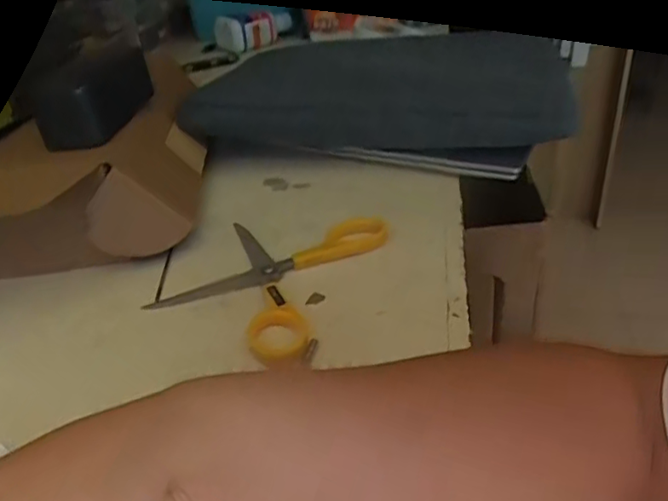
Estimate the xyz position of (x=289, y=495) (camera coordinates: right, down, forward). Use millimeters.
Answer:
(-16, 88, 221)

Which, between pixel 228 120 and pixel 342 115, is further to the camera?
pixel 228 120

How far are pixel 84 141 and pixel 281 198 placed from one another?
17.1 cm

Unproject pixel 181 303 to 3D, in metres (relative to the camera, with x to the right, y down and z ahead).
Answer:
(-0.110, 0.038, 0.442)

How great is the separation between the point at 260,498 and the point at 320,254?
260 millimetres

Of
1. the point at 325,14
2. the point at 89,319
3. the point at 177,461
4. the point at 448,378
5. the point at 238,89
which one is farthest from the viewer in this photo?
the point at 325,14

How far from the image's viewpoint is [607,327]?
4.571 feet

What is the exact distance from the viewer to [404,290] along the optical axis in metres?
0.435

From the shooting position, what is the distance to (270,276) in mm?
446

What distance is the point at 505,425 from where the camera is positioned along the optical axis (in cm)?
25.7

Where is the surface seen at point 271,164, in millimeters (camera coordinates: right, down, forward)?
(-61, -84, 600)

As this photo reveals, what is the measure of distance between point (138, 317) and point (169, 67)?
0.292 m

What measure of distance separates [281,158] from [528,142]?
0.755 feet

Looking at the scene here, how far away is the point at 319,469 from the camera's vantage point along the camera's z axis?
223 millimetres

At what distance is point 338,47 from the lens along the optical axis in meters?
0.478

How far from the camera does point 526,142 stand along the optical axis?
1.678ft

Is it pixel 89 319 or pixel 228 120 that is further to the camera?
pixel 228 120

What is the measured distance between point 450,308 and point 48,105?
13.02 inches

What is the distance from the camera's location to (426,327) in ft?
1.356

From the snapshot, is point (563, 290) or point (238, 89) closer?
point (238, 89)

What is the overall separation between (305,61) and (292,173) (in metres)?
0.112

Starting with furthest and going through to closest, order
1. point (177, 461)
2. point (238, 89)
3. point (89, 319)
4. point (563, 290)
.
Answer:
point (563, 290)
point (238, 89)
point (89, 319)
point (177, 461)

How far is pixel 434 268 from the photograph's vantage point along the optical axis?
45.2 centimetres
